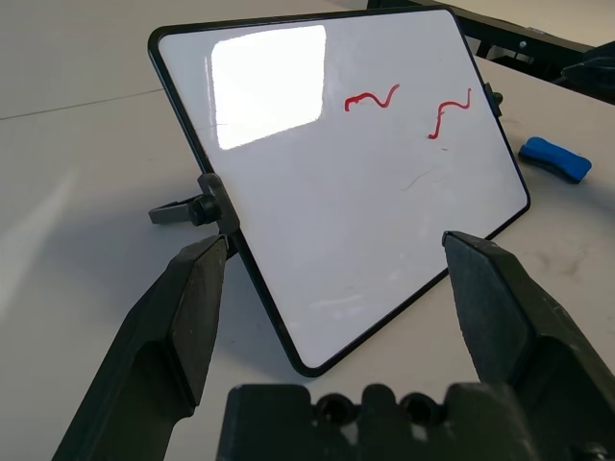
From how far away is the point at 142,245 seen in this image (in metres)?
0.155

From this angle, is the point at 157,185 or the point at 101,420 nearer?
the point at 101,420

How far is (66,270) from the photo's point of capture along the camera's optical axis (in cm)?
14.2

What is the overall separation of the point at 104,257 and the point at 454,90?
17.2 centimetres

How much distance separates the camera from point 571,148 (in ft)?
0.862

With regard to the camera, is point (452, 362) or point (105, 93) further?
point (105, 93)

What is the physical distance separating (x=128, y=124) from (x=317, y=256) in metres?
0.169

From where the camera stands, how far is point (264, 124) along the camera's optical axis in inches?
4.87

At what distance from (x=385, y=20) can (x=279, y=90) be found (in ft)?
0.231

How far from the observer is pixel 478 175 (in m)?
0.181

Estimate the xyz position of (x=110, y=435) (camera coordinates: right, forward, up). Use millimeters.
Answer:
(-27, 51, -27)

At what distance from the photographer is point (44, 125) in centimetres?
22.2

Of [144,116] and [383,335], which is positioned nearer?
[383,335]

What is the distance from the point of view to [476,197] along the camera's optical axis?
177 millimetres

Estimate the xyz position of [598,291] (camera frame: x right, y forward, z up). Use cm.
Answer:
(12.6, 16.4, -2.5)

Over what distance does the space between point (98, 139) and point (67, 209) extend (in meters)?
0.064

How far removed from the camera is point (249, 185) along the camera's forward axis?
117 millimetres
